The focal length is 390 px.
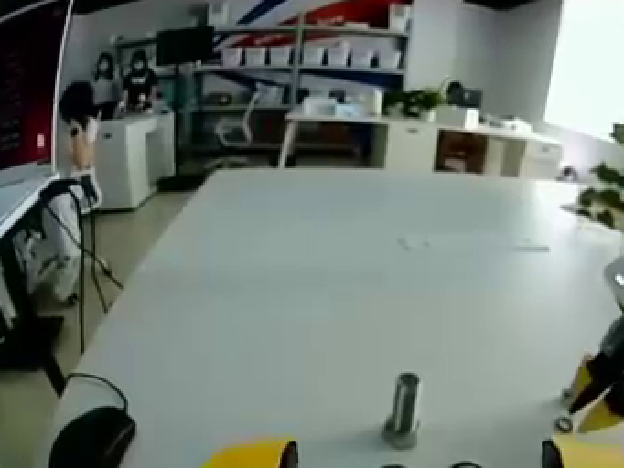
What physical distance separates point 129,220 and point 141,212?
0.16 meters

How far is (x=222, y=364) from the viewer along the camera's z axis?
0.38 metres

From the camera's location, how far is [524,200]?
95.4 cm

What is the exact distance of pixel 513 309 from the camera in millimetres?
456

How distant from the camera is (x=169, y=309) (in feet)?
1.56

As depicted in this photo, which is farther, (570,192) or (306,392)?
(570,192)

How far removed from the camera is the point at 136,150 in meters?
3.29

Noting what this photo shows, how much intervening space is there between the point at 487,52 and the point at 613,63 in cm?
265.5

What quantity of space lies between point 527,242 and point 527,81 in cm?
460.1

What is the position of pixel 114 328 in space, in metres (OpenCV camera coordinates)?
(-0.259, 0.108, 0.438)

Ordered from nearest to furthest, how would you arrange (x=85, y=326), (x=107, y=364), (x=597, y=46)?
1. (x=107, y=364)
2. (x=85, y=326)
3. (x=597, y=46)

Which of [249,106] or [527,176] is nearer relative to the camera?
[527,176]

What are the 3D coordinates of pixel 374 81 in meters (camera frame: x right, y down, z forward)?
(0.783, -2.181, 5.171)

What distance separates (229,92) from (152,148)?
2018 millimetres

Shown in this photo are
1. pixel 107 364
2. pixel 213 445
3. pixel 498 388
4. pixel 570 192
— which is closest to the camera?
pixel 213 445

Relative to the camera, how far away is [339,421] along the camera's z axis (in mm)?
307

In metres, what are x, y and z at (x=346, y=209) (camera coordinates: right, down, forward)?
(0.074, -0.053, 0.828)

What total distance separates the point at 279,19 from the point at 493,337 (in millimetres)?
5810

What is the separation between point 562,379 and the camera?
32.4 centimetres

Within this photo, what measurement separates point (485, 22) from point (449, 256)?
580.4 centimetres

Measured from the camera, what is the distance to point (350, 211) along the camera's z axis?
81.8 cm

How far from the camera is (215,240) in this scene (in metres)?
0.68

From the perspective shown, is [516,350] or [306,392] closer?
[306,392]
